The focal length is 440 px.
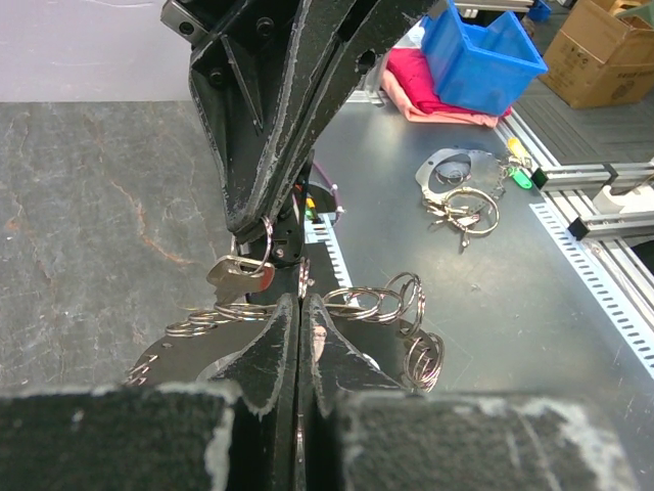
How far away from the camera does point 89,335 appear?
1.474 ft

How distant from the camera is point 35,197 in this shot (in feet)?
1.797

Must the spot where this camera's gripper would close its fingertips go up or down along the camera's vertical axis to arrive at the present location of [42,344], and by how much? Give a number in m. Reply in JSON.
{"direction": "down", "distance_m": 0.081}

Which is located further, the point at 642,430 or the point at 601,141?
the point at 601,141

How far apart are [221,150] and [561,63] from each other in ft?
10.242

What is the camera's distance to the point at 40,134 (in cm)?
62.1

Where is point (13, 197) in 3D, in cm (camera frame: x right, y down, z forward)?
(-40.0, -6.1, 54.1)

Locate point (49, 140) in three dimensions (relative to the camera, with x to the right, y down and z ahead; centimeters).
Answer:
(-40.2, -15.2, 61.7)

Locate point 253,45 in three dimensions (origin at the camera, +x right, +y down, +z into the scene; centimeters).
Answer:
(-3.0, -8.1, 17.8)

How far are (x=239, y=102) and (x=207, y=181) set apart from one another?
465 mm

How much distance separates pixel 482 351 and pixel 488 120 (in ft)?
1.602

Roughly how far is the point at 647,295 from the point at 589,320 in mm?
125

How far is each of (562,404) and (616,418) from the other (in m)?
0.590

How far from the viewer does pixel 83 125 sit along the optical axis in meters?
0.651

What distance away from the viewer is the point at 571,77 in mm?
2672

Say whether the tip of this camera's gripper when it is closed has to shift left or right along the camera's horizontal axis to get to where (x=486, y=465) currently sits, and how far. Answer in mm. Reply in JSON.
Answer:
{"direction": "right", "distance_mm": 20}

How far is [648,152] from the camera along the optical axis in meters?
2.509

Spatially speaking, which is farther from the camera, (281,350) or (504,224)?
(504,224)

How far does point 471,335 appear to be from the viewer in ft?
1.771

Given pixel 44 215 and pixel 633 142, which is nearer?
pixel 44 215

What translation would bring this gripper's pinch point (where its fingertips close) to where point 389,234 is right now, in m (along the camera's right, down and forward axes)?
(0.095, -0.034, 0.472)

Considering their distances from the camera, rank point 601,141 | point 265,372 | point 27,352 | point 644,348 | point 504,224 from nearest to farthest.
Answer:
1. point 265,372
2. point 27,352
3. point 644,348
4. point 504,224
5. point 601,141

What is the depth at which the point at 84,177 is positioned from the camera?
23.04 inches

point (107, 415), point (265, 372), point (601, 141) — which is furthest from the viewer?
point (601, 141)

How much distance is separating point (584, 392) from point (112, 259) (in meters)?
0.572

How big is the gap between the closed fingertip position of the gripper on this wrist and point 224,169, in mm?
62

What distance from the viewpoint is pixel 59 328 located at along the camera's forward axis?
17.61 inches
